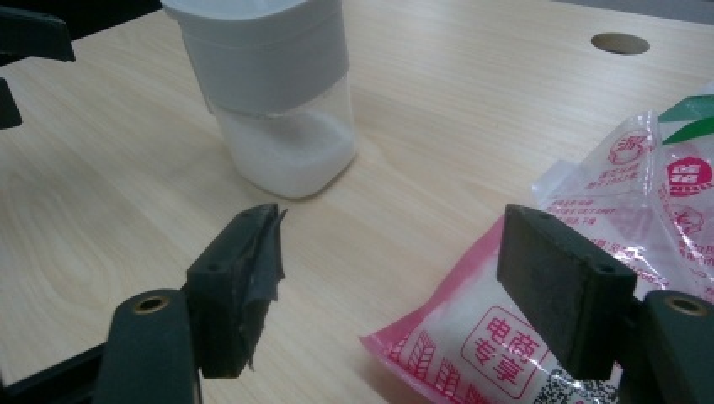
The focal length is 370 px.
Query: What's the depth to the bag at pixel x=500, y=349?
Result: From the lens, the bag at pixel x=500, y=349 is about 12.6cm away.
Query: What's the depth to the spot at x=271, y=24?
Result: From the lens, the spot at x=271, y=24 is about 15.8cm away.
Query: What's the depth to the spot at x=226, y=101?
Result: From the lens, the spot at x=226, y=101 is about 19.1cm away.
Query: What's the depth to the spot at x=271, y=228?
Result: From the lens, the spot at x=271, y=228 is about 9.1cm away.
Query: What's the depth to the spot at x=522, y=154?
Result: From the lens, the spot at x=522, y=154 is about 25.2cm away.
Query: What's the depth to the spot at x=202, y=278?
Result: From the lens, the spot at x=202, y=278 is about 6.4cm away.
